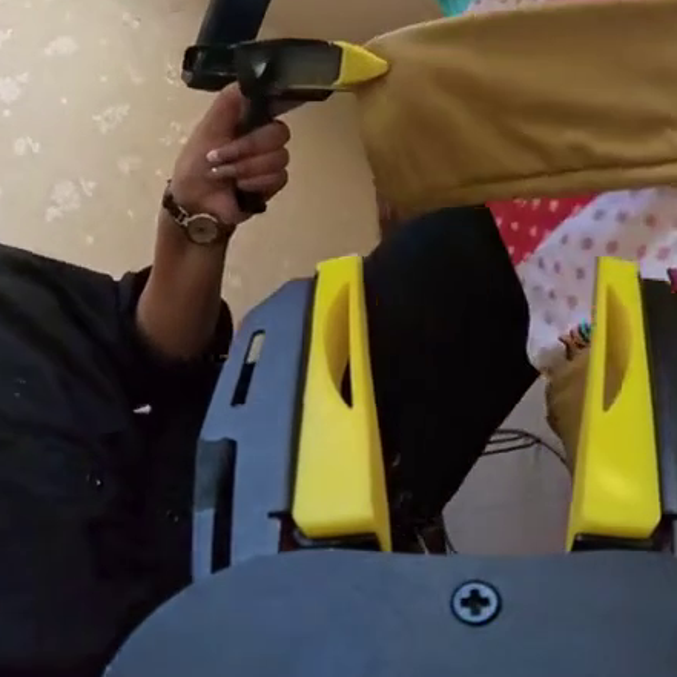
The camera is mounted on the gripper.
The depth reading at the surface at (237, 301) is 40.5 in.
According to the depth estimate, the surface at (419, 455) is 15.9 in from the camera.
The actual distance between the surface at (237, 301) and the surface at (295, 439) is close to 38.6 in.
